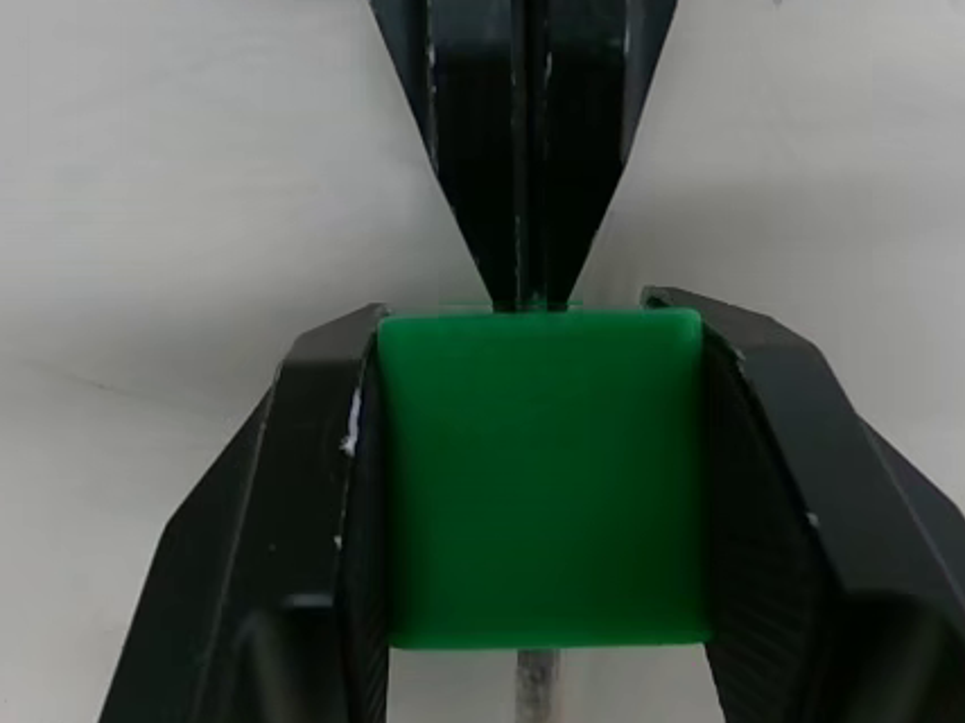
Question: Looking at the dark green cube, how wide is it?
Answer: around 1.1 inches

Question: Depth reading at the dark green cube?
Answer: around 3.0 inches

